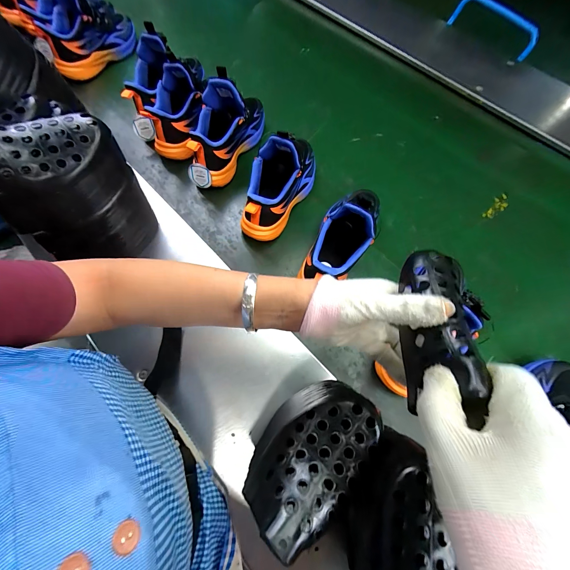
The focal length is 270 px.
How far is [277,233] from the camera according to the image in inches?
19.75

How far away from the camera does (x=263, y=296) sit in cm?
25.7

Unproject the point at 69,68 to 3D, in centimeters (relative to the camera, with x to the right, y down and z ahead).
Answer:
(-54.1, -54.2, 63.9)

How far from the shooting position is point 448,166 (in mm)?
648

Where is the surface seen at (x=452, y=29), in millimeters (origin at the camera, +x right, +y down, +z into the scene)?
(748, -1149, 1212)

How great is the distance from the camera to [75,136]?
308 millimetres

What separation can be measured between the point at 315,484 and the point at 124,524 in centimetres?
14.6

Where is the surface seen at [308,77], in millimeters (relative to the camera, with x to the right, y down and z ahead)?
(67, -614, 785)

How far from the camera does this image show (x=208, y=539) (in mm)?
320

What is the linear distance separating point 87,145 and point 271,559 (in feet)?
1.815

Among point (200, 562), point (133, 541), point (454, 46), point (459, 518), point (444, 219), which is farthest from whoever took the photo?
point (454, 46)

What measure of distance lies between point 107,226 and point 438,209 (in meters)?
0.643

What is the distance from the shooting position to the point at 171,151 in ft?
1.806

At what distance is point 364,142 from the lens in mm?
648

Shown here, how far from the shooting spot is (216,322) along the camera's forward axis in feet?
0.929

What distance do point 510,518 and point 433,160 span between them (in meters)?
0.707

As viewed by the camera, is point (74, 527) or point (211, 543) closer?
point (74, 527)

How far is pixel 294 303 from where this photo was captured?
251mm

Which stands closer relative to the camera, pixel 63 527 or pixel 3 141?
pixel 63 527

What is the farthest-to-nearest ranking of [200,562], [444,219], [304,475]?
[444,219] → [200,562] → [304,475]

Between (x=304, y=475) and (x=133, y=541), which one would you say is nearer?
(x=133, y=541)

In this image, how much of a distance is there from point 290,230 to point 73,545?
0.473 meters

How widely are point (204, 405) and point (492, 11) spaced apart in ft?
5.884
